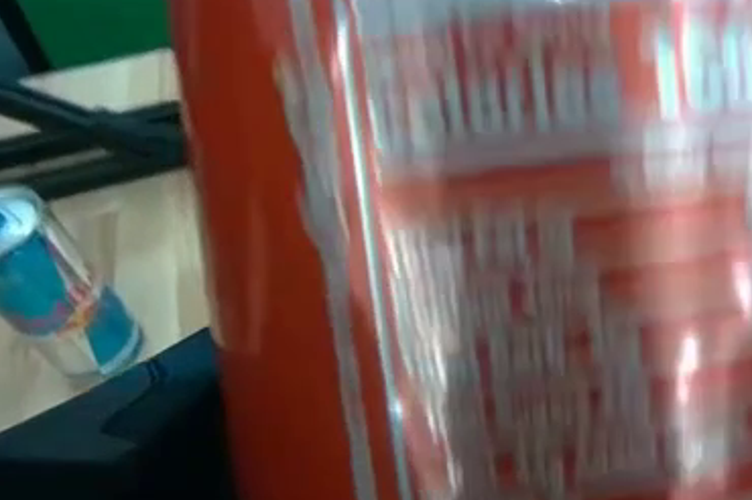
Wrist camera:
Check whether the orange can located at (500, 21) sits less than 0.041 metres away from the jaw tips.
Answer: No
